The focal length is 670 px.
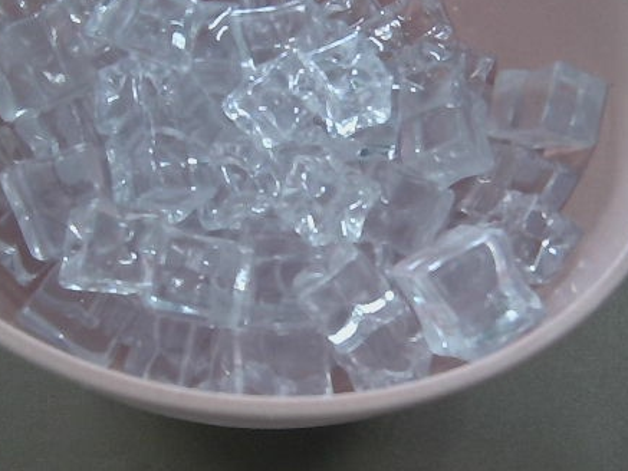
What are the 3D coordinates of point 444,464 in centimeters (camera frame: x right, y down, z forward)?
(4.1, 7.2, 20.9)

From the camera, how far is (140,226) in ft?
0.552

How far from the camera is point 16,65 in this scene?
0.610 feet

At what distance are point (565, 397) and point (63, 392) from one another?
0.163 m

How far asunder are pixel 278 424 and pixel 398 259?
0.064 m

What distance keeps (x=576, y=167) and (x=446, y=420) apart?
3.52 inches

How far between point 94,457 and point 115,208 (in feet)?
0.258

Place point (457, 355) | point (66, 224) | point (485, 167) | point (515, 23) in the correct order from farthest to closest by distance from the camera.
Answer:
point (515, 23), point (485, 167), point (66, 224), point (457, 355)

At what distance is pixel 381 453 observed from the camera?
209 millimetres

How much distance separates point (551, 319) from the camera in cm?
13.1

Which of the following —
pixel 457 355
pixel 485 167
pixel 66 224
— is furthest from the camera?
pixel 485 167

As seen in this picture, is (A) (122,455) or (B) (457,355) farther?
(A) (122,455)

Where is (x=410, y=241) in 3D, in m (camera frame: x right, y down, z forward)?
(0.026, 0.002, 0.180)

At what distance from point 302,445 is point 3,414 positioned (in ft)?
0.300

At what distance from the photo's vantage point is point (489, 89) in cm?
21.9

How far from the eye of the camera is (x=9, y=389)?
0.205 m

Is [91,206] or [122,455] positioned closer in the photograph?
[91,206]

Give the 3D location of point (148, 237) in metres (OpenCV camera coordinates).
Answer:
(-0.041, 0.001, 0.167)

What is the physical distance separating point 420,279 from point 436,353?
0.058 ft

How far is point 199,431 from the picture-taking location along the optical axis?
205 millimetres

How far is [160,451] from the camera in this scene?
0.660ft

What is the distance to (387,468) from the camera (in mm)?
206

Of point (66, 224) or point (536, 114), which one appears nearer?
point (66, 224)
